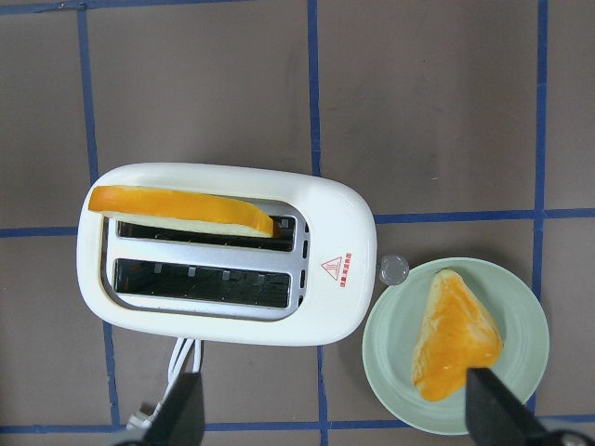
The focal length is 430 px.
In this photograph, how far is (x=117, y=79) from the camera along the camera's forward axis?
0.460m

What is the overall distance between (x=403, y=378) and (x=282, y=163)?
0.279 metres

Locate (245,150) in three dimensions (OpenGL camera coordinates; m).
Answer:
(-0.062, 0.076, -0.467)

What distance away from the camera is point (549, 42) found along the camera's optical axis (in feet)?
1.466

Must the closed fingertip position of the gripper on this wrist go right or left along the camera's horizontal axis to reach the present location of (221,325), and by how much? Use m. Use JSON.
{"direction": "left", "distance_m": 0.070}

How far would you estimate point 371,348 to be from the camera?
0.476 meters

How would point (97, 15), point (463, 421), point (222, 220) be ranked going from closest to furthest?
point (222, 220)
point (97, 15)
point (463, 421)

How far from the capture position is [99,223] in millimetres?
314

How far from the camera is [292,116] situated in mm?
462

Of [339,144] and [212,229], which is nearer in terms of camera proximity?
[212,229]

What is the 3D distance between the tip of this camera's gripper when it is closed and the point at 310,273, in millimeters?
154

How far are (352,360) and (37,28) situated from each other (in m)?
0.501

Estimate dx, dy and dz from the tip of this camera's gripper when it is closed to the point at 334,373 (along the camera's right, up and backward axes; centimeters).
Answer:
(2.5, -11.7, -33.5)

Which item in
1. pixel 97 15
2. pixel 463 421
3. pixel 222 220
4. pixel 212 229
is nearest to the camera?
pixel 222 220

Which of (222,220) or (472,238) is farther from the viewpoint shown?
(472,238)

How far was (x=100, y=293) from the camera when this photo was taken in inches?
12.36

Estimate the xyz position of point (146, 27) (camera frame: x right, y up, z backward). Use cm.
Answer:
(-16.6, 20.4, -45.3)

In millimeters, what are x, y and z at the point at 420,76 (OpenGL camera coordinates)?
(124, 152, -454)

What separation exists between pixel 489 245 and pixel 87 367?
0.481 metres

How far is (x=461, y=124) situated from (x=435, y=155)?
0.042 metres

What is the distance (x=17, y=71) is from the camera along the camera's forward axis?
46.1 centimetres

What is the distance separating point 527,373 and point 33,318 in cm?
56.5

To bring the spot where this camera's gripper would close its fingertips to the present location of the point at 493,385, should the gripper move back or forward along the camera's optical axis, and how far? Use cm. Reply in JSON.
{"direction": "back", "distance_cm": 3.0}

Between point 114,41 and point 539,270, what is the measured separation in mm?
525

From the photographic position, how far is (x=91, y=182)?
47.5 centimetres

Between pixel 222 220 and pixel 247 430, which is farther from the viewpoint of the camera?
pixel 247 430

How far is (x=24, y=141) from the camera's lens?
47.0cm
